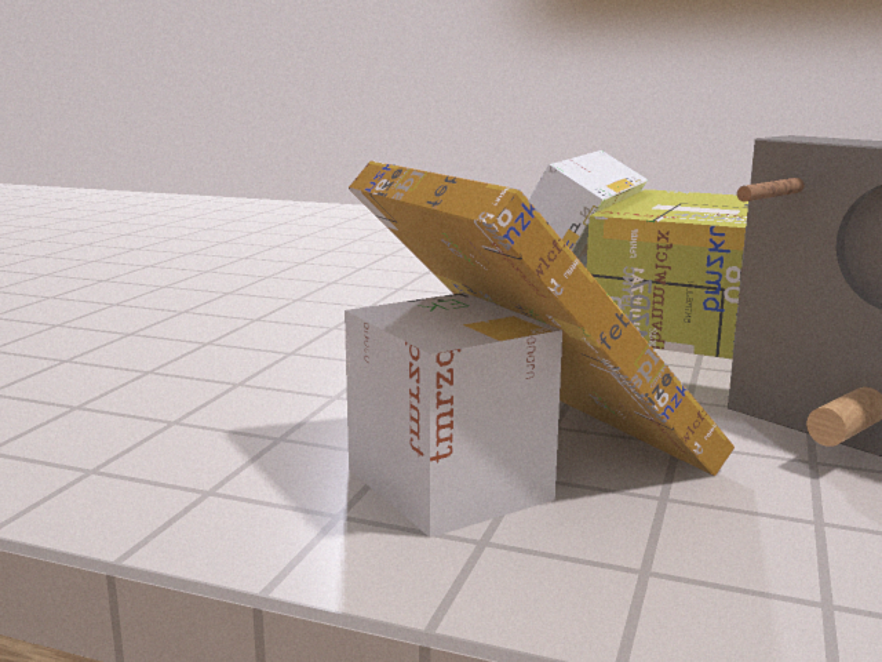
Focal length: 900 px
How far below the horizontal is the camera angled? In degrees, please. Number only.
16
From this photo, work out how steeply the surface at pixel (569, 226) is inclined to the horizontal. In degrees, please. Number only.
90
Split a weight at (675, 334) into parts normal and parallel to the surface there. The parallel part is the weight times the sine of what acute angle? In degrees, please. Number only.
90
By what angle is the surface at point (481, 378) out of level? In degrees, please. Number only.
90
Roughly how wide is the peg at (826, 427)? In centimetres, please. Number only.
1.2
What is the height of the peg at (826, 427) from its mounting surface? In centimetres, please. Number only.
2.7
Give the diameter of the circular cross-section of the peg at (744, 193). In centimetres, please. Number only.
0.5
